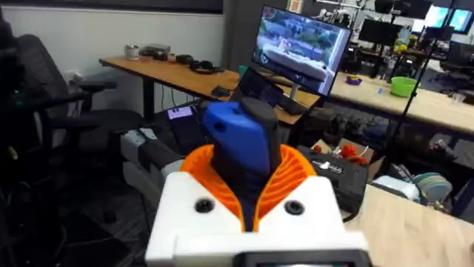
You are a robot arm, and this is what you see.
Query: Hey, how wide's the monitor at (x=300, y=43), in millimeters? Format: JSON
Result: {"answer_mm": 350}
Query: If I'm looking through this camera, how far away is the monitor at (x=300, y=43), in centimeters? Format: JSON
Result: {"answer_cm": 155.6}
